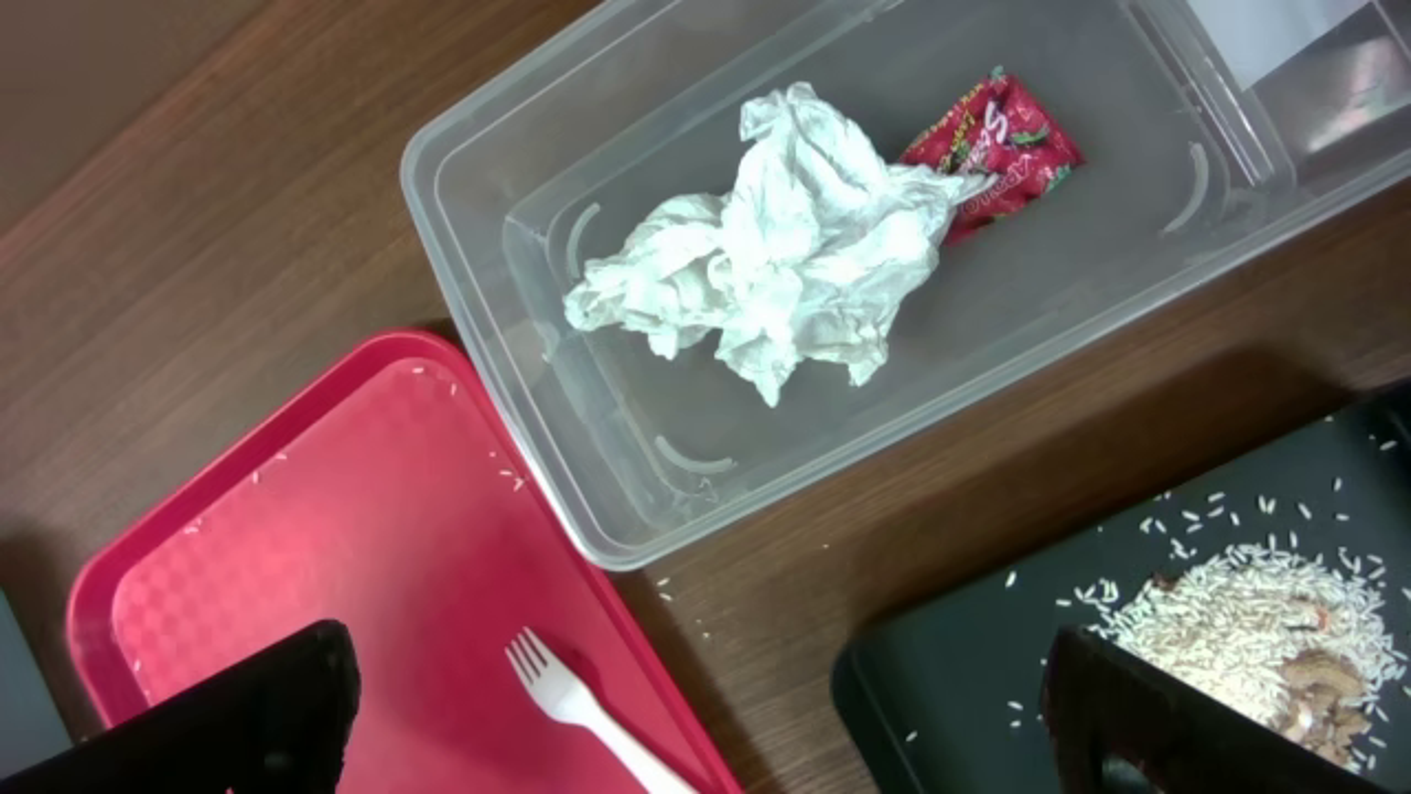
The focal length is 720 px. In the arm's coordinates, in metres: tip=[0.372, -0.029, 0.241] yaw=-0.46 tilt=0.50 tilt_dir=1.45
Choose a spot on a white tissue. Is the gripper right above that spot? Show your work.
White tissue: at (785, 261)
Going straight down, the gripper lands at: (793, 491)
Gap right in the image: about -0.001 m
Gap up in the image: about 0.101 m
Image right, in the arm's axes = (cos(yaw), sin(yaw)) = (cos(-0.46), sin(-0.46)) = (0.896, -0.444)
Image up, in the arm's axes = (-sin(yaw), cos(yaw)) = (0.444, 0.896)
Move = gap right * image right + gap up * image up = -0.001 * (0.896, -0.444) + 0.101 * (0.444, 0.896) = (0.044, 0.091) m
New position = tip + move = (0.372, -0.029) + (0.044, 0.091) = (0.416, 0.062) m
Length of the move = sqrt(0.044^2 + 0.091^2) = 0.101 m
Lined up (within 0.02 m)? 0.101 >= 0.02, so no
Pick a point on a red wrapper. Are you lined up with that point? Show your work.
Red wrapper: at (997, 135)
Going straight down, the gripper lands at: (793, 491)
Gap right in the image: about 0.088 m
Gap up in the image: about 0.158 m
Image right, in the arm's axes = (cos(yaw), sin(yaw)) = (cos(-0.46), sin(-0.46)) = (0.896, -0.444)
Image up, in the arm's axes = (-sin(yaw), cos(yaw)) = (0.444, 0.896)
Move = gap right * image right + gap up * image up = 0.088 * (0.896, -0.444) + 0.158 * (0.444, 0.896) = (0.149, 0.102) m
New position = tip + move = (0.372, -0.029) + (0.149, 0.102) = (0.521, 0.073) m
Length of the move = sqrt(0.149^2 + 0.102^2) = 0.181 m
Lined up (within 0.02 m)? 0.181 >= 0.02, so no
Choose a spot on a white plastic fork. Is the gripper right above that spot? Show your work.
White plastic fork: at (561, 693)
Going straight down, the gripper lands at: (793, 491)
Gap right in the image: about -0.114 m
Gap up in the image: about -0.103 m
Image right, in the arm's axes = (cos(yaw), sin(yaw)) = (cos(-0.46), sin(-0.46)) = (0.896, -0.444)
Image up, in the arm's axes = (-sin(yaw), cos(yaw)) = (0.444, 0.896)
Move = gap right * image right + gap up * image up = -0.114 * (0.896, -0.444) + (-0.103) * (0.444, 0.896) = (-0.148, -0.042) m
New position = tip + move = (0.372, -0.029) + (-0.148, -0.042) = (0.224, -0.071) m
Length of the move = sqrt((-0.148)^2 + (-0.042)^2) = 0.154 m
Lined up (within 0.02 m)? 0.154 >= 0.02, so no
